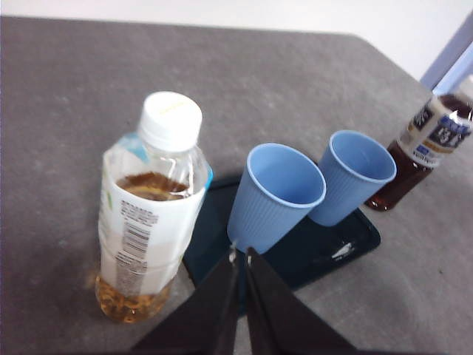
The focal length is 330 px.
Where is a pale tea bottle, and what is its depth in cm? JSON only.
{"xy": [151, 208], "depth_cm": 18.2}
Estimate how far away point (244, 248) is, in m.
0.370
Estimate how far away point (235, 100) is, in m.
0.589
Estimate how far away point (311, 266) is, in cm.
39.4
